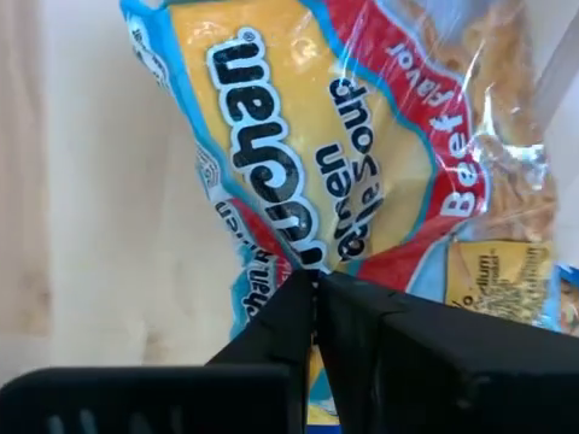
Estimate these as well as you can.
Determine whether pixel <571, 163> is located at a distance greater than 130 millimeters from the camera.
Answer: Yes.
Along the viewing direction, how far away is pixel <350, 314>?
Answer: Looks like 7.6 centimeters.
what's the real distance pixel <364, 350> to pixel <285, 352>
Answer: It's about 1.4 centimeters.
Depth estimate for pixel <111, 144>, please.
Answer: Roughly 13.6 centimeters from the viewpoint.
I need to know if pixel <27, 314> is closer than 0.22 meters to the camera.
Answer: Yes.
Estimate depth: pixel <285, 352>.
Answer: I'd say 6.1 centimeters.
